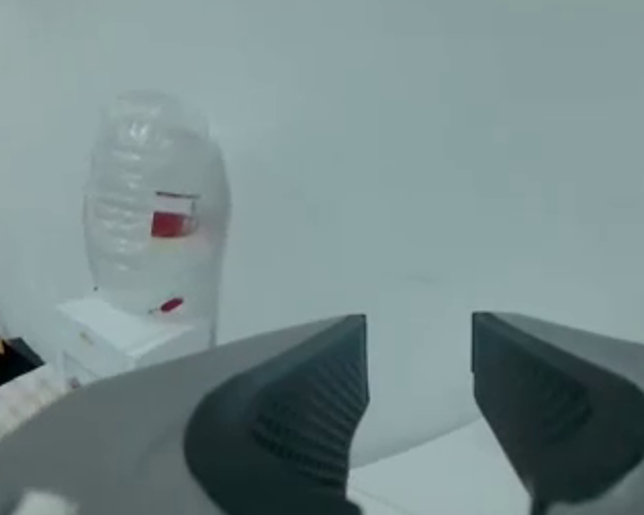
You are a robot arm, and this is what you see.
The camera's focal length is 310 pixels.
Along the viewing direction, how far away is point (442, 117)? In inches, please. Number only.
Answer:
26
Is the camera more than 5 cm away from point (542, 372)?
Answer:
Yes.
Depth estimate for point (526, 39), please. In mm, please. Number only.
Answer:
550
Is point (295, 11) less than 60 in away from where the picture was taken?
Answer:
Yes.
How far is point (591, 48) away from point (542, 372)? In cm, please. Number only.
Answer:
97
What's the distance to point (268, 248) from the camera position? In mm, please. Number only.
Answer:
833
